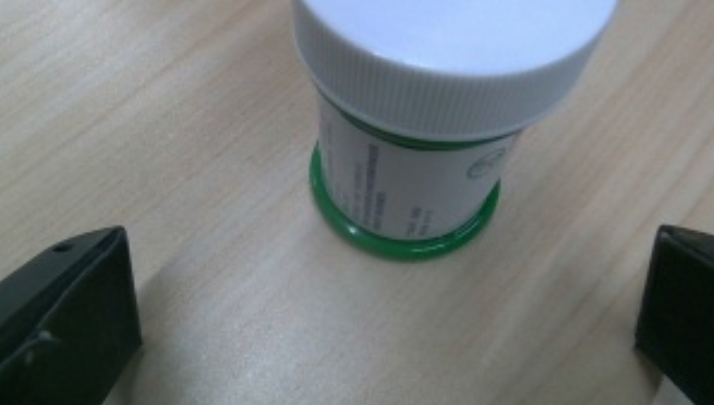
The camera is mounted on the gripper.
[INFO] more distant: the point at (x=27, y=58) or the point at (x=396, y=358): The point at (x=27, y=58)
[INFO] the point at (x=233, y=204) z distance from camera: 107 mm
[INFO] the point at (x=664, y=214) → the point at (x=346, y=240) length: 67 mm
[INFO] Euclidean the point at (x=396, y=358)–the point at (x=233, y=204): 45 mm
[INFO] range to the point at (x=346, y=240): 105 mm
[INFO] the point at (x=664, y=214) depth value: 111 mm
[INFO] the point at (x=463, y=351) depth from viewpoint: 96 mm
